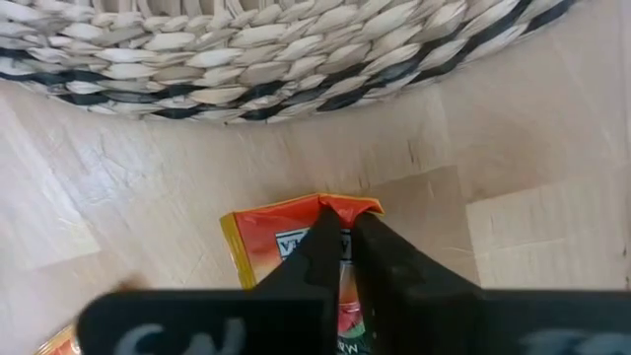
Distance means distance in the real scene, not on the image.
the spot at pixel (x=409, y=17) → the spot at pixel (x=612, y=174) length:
6.6cm
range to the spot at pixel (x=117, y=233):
10.2cm
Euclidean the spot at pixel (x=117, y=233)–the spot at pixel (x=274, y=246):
5.2cm
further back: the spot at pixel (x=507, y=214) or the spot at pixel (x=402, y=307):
the spot at pixel (x=507, y=214)
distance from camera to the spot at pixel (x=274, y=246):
9.3cm
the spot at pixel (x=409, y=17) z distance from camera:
6.9cm
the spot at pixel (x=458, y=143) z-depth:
8.1cm
